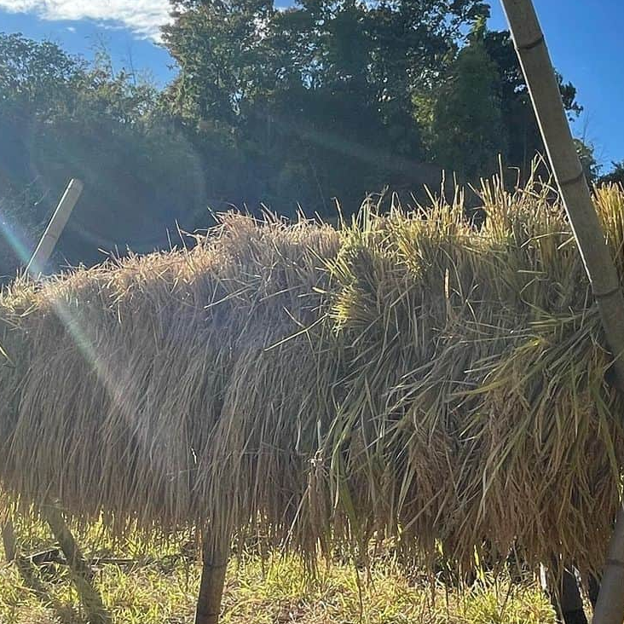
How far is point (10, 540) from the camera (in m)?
4.320
